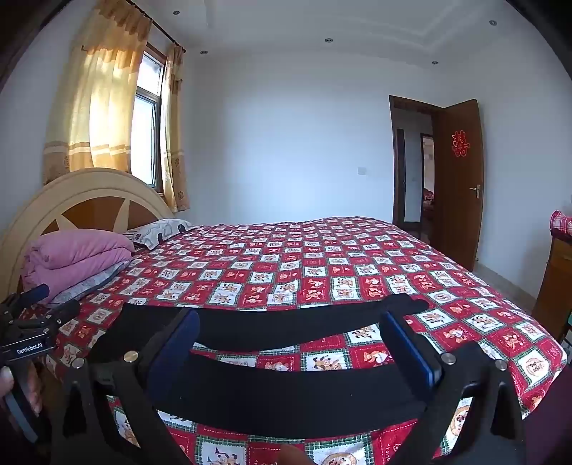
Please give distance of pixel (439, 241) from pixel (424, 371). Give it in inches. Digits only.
129.3

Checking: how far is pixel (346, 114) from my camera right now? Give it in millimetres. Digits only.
2218

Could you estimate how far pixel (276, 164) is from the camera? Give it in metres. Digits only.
2.418

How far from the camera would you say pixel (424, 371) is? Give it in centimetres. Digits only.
6.5

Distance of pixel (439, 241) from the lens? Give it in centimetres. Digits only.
259.7

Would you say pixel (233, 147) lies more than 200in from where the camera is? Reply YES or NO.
NO

